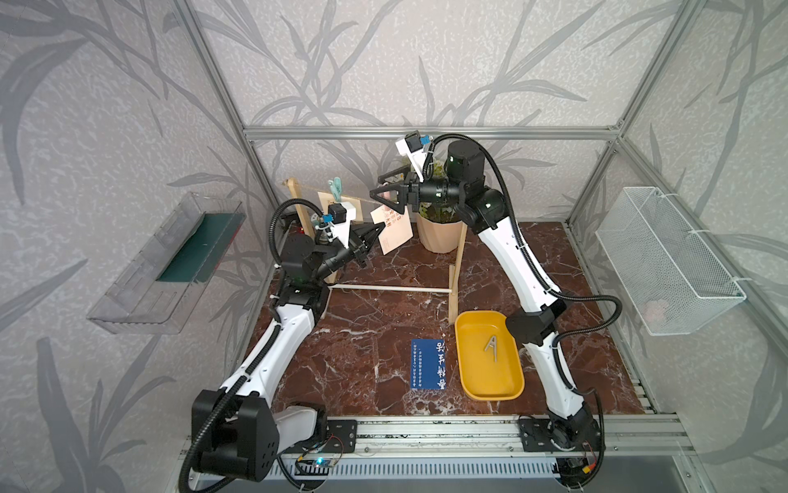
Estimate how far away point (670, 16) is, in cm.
74.7
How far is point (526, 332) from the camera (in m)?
0.587
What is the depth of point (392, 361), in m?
0.874
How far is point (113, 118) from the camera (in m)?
0.570
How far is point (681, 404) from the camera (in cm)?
76.8
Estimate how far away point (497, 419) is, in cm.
78.6
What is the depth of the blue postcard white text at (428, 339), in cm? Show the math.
Edge pixels: (411, 339), (445, 339)
Real span: about 10.2 cm
Span in the image = 445 - 411 = 34 px
Focal length: about 300 px
Distance from the camera = focal length * real span / span in the image = 300 * 10.2 / 34 = 90.0 cm
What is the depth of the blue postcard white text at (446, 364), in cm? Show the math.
Edge pixels: (445, 339), (446, 389)
Real span: about 13.6 cm
Span in the image = sqrt((446 - 445)^2 + (389 - 339)^2) = 50 px
Distance from the camera = focal length * real span / span in the image = 300 * 13.6 / 50 = 81.6 cm
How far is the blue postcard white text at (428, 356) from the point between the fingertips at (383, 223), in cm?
43.4
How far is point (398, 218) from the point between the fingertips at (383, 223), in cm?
4.2
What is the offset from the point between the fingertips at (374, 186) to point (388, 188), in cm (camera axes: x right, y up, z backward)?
3.5, -1.4, 5.2
